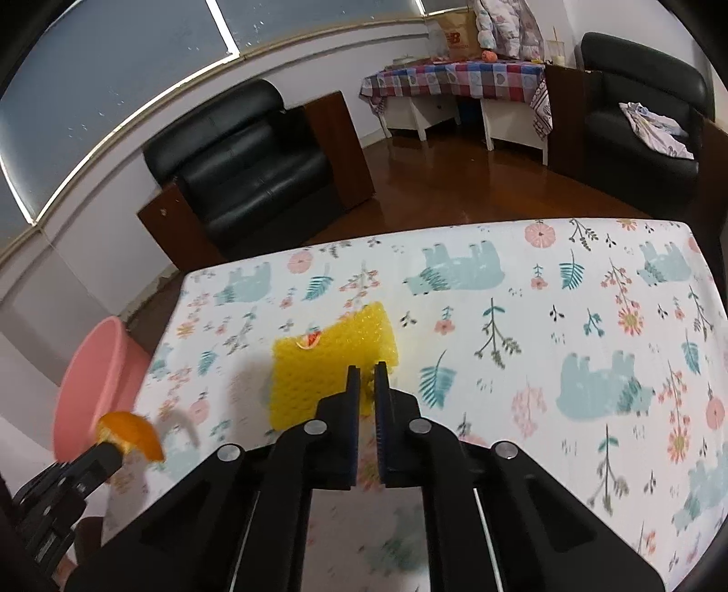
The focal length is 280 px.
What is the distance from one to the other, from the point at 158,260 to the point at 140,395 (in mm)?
1691

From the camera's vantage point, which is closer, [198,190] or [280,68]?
[198,190]

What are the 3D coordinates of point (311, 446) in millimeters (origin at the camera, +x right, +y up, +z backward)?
(-15, -41, -70)

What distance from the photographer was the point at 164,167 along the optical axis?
1.025 metres

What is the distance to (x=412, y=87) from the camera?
4.373ft

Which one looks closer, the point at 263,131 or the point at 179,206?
the point at 179,206

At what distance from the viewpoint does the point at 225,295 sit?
239 millimetres

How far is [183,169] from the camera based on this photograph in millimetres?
1074

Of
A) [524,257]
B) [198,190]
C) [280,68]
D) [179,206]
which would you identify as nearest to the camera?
[524,257]

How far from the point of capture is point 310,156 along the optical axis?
3.280 ft

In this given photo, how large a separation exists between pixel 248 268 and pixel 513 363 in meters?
0.226

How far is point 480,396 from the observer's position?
12.5 cm

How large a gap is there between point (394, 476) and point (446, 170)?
1.486 m

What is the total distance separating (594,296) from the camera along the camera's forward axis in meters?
0.131

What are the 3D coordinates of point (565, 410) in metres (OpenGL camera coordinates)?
(0.097, -0.054, -0.103)

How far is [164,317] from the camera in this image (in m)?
1.230

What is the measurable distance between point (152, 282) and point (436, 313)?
1929mm
